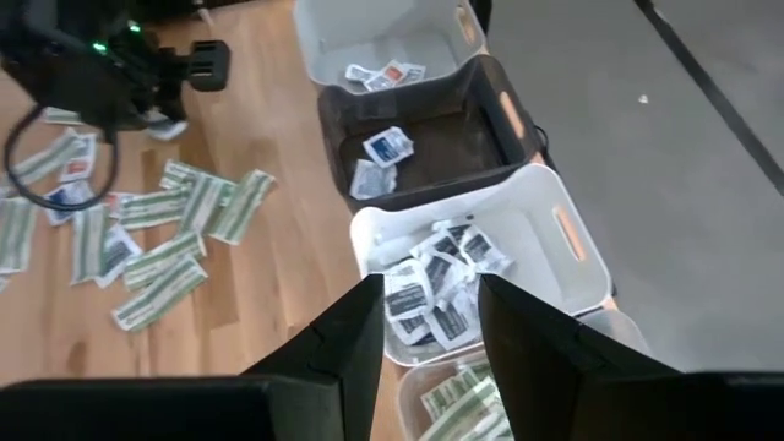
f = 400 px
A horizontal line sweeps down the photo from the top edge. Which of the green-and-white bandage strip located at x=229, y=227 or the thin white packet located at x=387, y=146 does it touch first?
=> the thin white packet
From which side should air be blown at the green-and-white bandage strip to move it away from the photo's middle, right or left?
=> right
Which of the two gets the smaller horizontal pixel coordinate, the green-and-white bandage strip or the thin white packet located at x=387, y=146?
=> the green-and-white bandage strip
